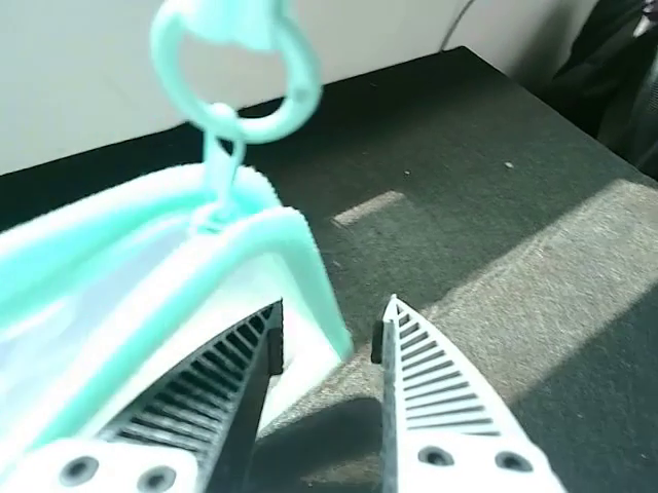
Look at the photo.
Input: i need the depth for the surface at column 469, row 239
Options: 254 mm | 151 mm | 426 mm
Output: 426 mm
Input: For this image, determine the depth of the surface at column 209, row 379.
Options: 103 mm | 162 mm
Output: 103 mm
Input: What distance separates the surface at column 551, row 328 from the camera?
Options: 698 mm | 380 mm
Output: 380 mm
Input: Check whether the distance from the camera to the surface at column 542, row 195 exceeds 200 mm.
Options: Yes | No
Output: Yes
